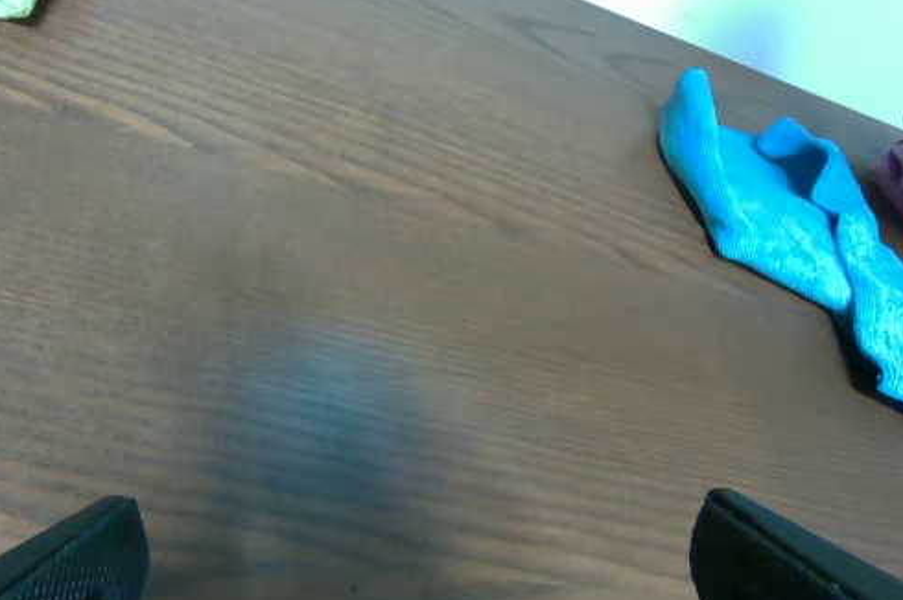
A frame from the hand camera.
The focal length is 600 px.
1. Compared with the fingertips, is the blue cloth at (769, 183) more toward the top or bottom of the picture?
The blue cloth at (769, 183) is closer to the top edge than the fingertips.
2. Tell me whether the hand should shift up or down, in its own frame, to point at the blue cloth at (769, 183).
For pointing at the blue cloth at (769, 183), the required vertical shift in the end effector's frame is down.
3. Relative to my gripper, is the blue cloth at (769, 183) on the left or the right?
For alignment with the blue cloth at (769, 183), the direction of travel is right.
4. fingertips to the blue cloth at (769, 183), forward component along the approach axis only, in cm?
The remaining forward travel before the fingers are even with the blue cloth at (769, 183) is 36.2 cm.
